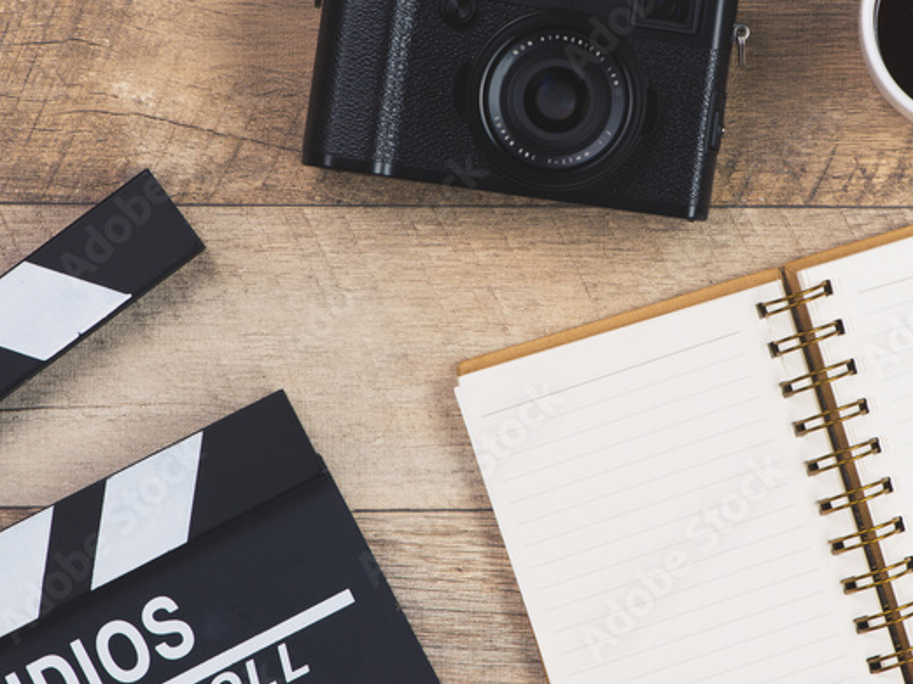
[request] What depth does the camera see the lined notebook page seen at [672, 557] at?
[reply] 18 inches
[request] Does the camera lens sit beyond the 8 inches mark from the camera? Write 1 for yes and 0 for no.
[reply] 1
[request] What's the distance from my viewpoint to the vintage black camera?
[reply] 17 inches
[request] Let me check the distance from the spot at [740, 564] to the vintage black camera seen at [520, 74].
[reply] 7 inches
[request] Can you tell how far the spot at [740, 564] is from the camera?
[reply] 18 inches
